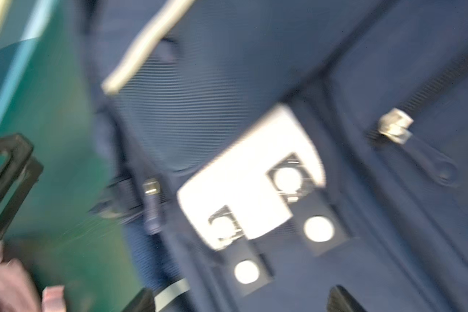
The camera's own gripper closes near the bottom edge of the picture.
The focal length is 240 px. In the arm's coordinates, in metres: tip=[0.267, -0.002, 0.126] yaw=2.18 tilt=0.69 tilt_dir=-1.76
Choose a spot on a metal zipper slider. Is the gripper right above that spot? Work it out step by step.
Metal zipper slider: pixel (153, 211)
Going straight down, the gripper lands at: (295, 255)
Gap right in the image ~ -0.126 m
Gap up in the image ~ 0.019 m
Image right, in the arm's axes = (cos(yaw), sin(yaw)) = (cos(2.18), sin(2.18)) = (-0.572, 0.820)
Image up, in the arm's axes = (-sin(yaw), cos(yaw)) = (-0.820, -0.572)
Move = gap right * image right + gap up * image up = -0.126 * (-0.572, 0.820) + 0.019 * (-0.820, -0.572) = (0.056, -0.114) m
Goal = tip + move = (0.267, -0.002) + (0.056, -0.114) = (0.323, -0.116) m
Length of the move = sqrt(0.056**2 + (-0.114)**2) = 0.127 m
Lined up (within 0.02 m)? 0.127 >= 0.02, so no
